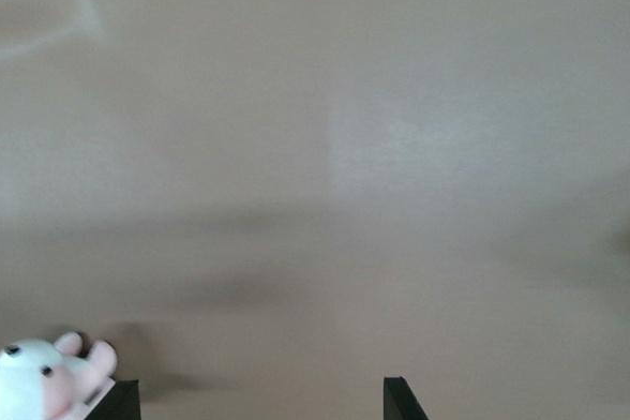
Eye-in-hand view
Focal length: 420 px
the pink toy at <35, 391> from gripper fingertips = 40 cm
